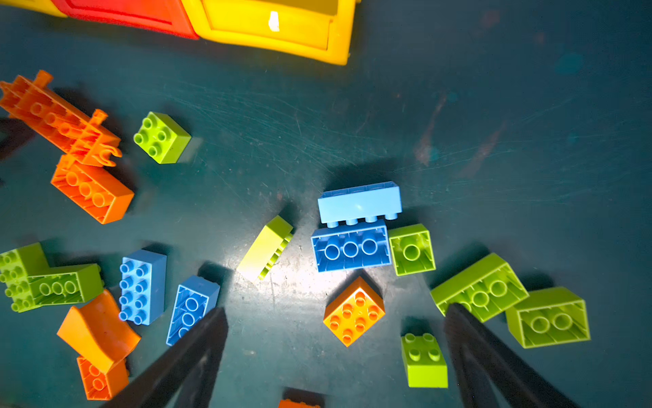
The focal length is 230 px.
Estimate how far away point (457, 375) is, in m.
0.09
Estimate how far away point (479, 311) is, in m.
0.19
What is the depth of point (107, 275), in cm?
25.2
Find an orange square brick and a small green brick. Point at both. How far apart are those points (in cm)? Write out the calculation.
Orange square brick: at (354, 310), depth ~ 20.3 cm
Small green brick: at (423, 360), depth ~ 19.4 cm
Difference in the image plane ~ 6.7 cm
Depth difference = 20.3 - 19.4 = 0.9 cm
Total distance = sqrt(difference in the image plane**2 + depth difference**2) = sqrt(6.7**2 + 0.9**2) = 6.8 cm
